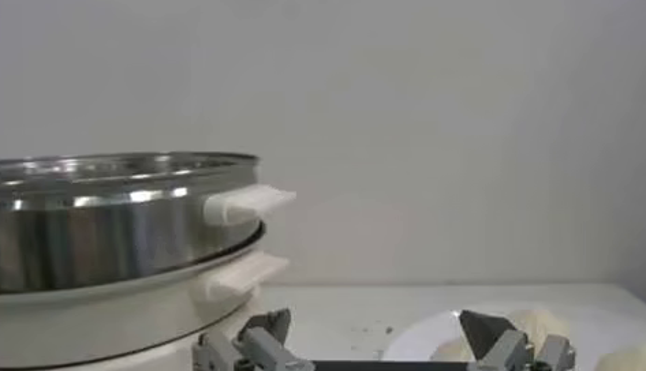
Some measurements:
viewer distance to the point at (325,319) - 0.588 m.
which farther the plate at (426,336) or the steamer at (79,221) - The plate.
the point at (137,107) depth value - 0.708 m.
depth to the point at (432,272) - 0.680 m.
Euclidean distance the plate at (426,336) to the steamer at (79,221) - 0.360 m.
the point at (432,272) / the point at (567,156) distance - 0.262 m.
